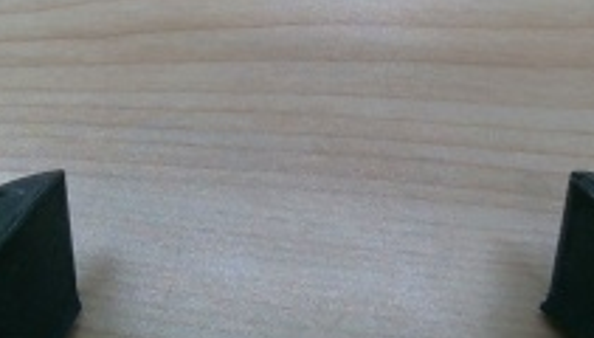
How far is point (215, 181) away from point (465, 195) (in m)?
0.046

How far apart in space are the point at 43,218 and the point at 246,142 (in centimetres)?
4.6

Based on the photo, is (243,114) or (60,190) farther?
(243,114)

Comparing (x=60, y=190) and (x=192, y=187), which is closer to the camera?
(x=60, y=190)

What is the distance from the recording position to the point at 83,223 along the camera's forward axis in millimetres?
107

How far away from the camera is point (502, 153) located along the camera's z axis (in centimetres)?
11.8

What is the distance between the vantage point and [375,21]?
132 mm

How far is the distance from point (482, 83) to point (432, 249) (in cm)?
3.8

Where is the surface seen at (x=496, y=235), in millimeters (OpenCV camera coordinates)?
(35, 12, 110)

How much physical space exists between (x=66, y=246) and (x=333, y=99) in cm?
5.9

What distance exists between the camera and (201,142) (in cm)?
11.6

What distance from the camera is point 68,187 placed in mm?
110

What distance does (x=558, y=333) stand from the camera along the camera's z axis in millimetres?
102

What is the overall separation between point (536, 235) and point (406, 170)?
0.025 meters

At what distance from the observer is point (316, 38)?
0.424ft

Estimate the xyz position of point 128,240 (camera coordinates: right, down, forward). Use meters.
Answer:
(-0.030, 0.013, 0.106)

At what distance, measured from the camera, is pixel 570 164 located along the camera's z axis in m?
0.118

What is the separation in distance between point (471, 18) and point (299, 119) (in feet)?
0.150

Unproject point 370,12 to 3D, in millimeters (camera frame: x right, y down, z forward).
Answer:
(16, -34, 133)

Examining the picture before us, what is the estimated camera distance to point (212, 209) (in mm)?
110

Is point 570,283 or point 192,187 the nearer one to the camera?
point 570,283
